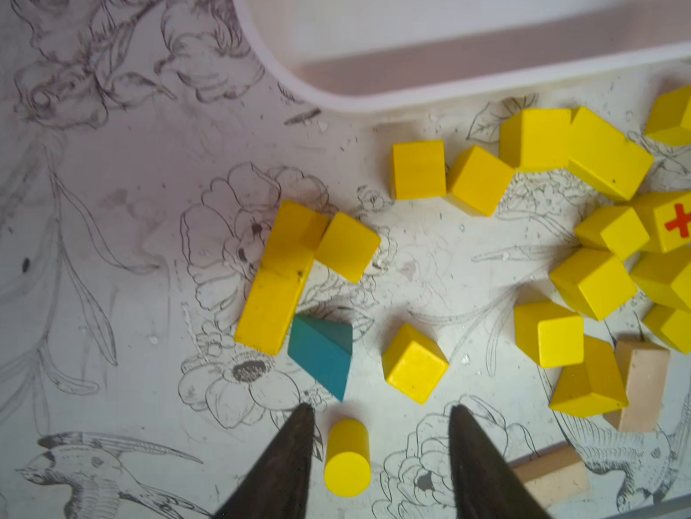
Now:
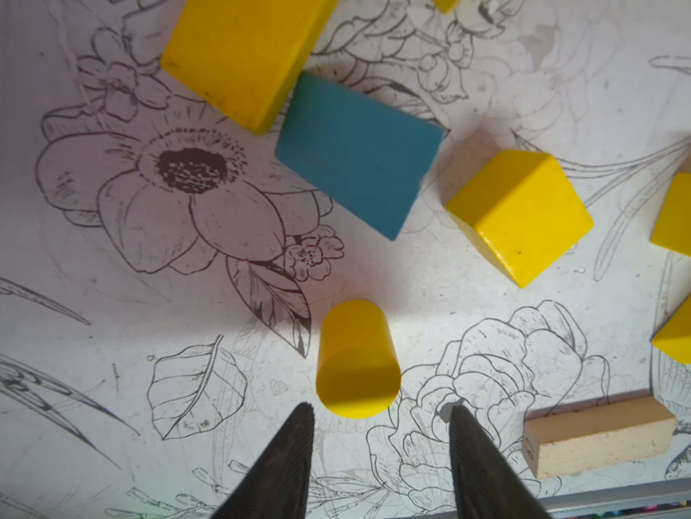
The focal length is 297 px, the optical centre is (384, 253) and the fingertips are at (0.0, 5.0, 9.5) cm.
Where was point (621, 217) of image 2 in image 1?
[491, 337]
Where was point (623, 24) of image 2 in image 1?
[449, 249]
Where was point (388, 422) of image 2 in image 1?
[384, 497]
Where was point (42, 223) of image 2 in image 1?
[180, 413]
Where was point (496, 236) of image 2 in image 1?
[398, 381]
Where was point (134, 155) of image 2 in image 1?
[221, 370]
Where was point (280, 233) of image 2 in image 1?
[296, 391]
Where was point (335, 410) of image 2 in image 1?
[339, 493]
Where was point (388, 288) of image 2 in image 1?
[362, 408]
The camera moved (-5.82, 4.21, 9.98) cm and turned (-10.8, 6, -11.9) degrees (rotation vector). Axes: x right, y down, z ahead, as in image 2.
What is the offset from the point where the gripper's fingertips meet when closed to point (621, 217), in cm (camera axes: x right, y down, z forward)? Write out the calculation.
Same point in image 1: (491, 337)
Lens distortion: small
Corrected for the turn = (491, 337) rotated by (10.8, -6, 11.9) degrees = (441, 293)
Shift in x = 441 - 621 = -180 px
Pixels from centre = 441 - 384 = 57 px
Depth = (focal length · move right - pixels from centre · move ahead) / shift = (297 · (-5.82) - 57 · 9.98) / (-180) = (-1728.54 - 568.86) / (-180) = -2297.4 / (-180) = 12.8 cm
Right of the camera = (x - centre x) · depth / focal length = (621 - 384) · 12.8 / 297 = 10.2 cm
Down from the camera = (y - centre y) · depth / focal length = (217 - 253) · 12.8 / 297 = -1.6 cm
From the fingertips = (right, down, depth) - fingertips = (10.2, -1.6, 12.8) - (0.0, 5.0, 9.5) = (10.2, -6.6, 3.3) cm
If I closed now, would that point be between the fingertips? no
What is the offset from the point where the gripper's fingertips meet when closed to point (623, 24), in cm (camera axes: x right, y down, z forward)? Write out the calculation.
Same point in image 1: (449, 249)
Lens distortion: small
Corrected for the turn = (449, 249) rotated by (10.8, -6, 11.9) degrees = (423, 204)
Shift in x = 423 - 623 = -200 px
Pixels from centre = 423 - 384 = 39 px
Depth = (focal length · move right - pixels from centre · move ahead) / shift = (297 · (-5.82) - 39 · 9.98) / (-200) = (-1728.54 - 389.22) / (-200) = -2117.76 / (-200) = 10.6 cm
Right of the camera ≈ 8.6 cm
Down from the camera ≈ -7.7 cm
From the fingertips = (right, down, depth) - fingertips = (8.6, -7.7, 10.6) - (0.0, 5.0, 9.5) = (8.6, -12.7, 1.1) cm
If I closed now, would that point be between the fingertips? no
